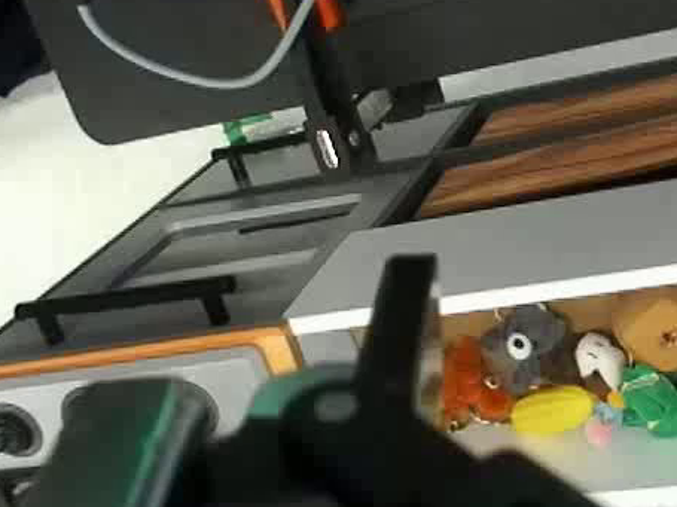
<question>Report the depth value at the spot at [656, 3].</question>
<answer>48.5 centimetres.</answer>
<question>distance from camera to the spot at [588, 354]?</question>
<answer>80.4 centimetres.</answer>
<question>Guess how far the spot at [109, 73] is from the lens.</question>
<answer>64.3 centimetres.</answer>
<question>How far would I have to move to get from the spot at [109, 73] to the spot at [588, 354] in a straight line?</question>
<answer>39.2 centimetres.</answer>
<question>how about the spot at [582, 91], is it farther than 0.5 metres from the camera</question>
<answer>Yep.</answer>
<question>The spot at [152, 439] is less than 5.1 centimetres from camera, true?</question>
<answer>Nope.</answer>
